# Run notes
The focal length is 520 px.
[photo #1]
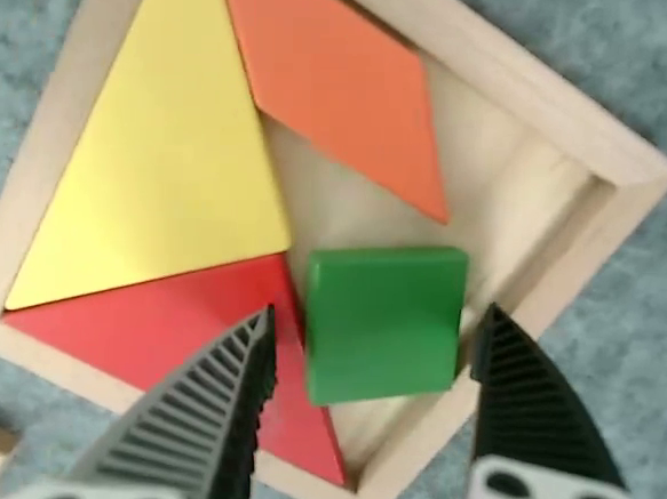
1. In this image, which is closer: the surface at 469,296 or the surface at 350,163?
the surface at 350,163
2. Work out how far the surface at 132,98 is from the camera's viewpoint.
104 mm
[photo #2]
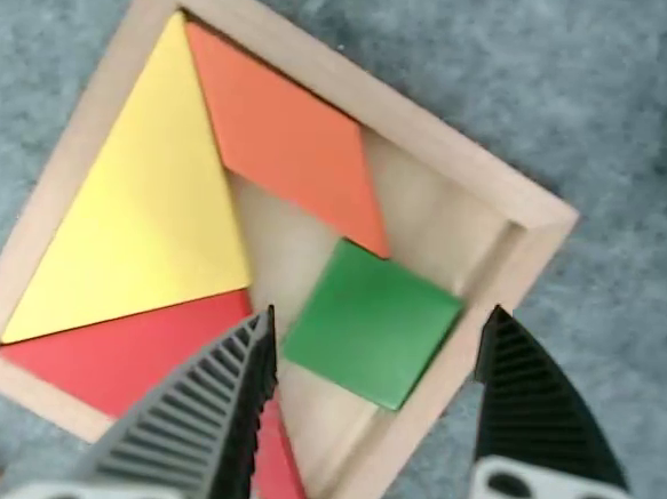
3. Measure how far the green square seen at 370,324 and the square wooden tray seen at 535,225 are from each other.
49 mm
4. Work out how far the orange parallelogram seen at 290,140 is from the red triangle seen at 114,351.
72 mm
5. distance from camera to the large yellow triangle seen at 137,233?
132 mm
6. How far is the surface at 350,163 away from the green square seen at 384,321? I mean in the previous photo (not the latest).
37 mm
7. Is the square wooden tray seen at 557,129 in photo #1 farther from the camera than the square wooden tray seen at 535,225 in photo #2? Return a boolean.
false
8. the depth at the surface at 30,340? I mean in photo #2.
137 mm
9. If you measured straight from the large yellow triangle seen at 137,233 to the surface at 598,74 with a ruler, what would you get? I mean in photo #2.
125 mm
